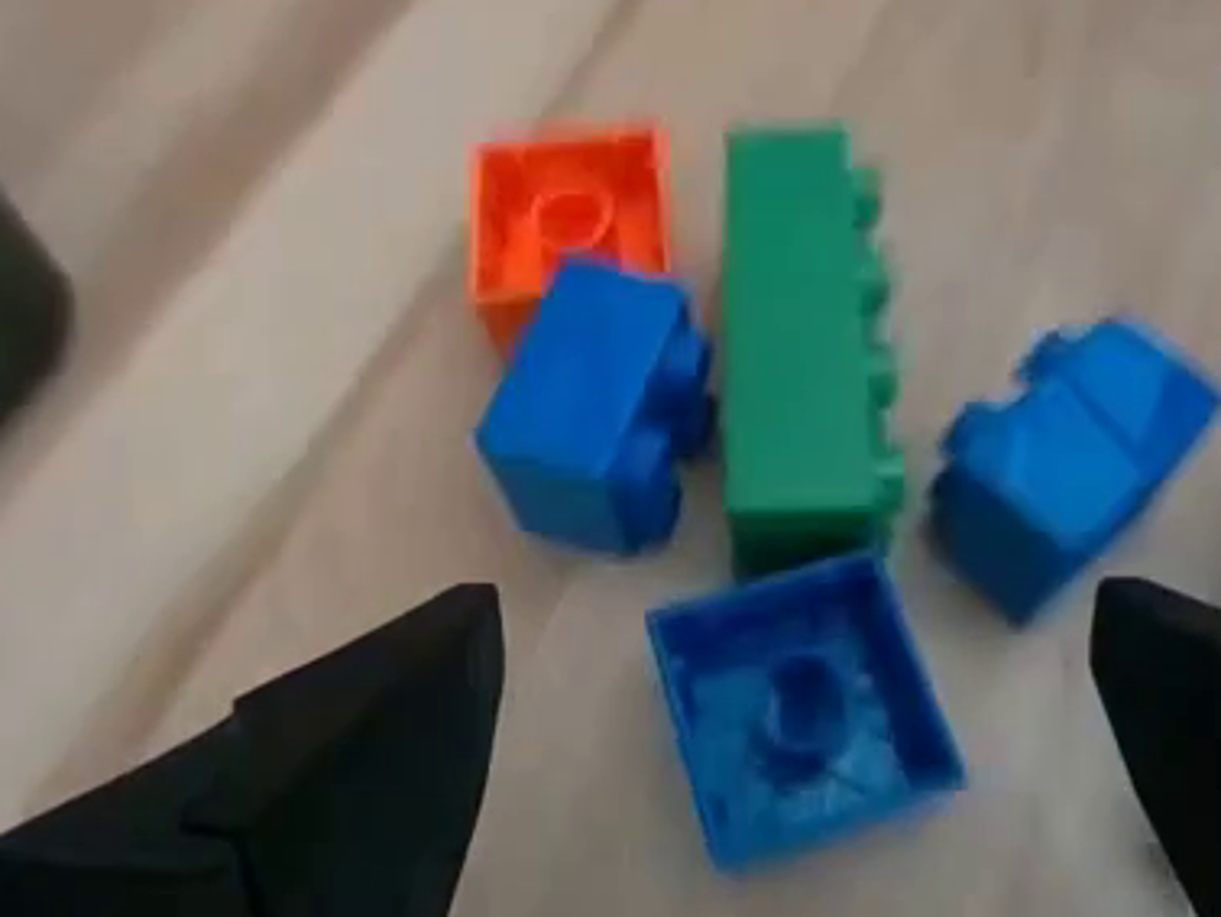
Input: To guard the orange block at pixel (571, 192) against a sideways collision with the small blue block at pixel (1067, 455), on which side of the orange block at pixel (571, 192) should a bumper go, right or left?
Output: right
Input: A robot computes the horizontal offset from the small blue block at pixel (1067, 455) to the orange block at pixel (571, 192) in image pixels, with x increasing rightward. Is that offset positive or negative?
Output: negative
